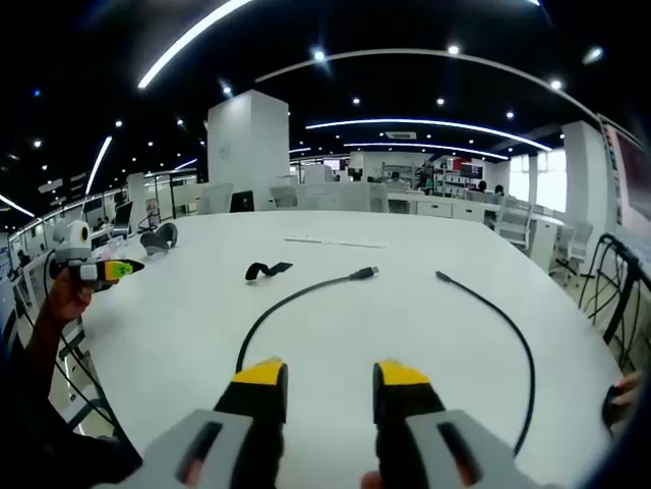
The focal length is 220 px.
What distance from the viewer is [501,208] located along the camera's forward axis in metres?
1.773

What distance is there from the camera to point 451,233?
2.189 feet

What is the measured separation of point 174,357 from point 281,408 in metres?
0.196

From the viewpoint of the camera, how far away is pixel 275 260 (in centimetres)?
47.3

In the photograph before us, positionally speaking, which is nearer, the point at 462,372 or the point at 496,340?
the point at 462,372

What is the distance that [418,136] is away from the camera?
5255 millimetres

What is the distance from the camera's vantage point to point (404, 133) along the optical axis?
5.027 m

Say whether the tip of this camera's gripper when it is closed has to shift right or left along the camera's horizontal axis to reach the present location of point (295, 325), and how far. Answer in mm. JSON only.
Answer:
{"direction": "left", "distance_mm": 51}

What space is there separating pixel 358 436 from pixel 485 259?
1.648 feet

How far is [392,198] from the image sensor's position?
96.93 inches

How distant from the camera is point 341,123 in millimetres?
4560

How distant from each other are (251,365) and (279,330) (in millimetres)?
62

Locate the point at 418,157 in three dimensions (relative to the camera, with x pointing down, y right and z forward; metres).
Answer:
(-2.996, 2.702, 5.446)

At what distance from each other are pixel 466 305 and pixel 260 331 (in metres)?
0.289

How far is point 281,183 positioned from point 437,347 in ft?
9.902

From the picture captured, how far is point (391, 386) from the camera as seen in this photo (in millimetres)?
75

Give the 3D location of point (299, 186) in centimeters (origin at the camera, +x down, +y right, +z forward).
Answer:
(-45.2, -17.7, 129.9)

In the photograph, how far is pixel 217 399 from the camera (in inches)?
5.56

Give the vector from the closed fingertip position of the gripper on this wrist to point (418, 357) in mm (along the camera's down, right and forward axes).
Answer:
(46, 82, 62)

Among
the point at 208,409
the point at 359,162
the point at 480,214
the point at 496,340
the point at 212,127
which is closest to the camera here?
the point at 208,409

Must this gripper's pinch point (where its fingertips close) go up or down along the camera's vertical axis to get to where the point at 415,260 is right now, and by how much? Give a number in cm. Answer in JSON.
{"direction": "up", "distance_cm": 5.1}

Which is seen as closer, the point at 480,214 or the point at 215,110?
the point at 480,214

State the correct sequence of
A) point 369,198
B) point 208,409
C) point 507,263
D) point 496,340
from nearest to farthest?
point 208,409, point 496,340, point 507,263, point 369,198

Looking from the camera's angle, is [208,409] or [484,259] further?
[484,259]

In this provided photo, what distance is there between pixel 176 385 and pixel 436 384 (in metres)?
0.250

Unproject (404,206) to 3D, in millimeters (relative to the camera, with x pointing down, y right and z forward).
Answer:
(-663, 979, 2553)

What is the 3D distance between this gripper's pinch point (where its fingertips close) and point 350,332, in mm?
115
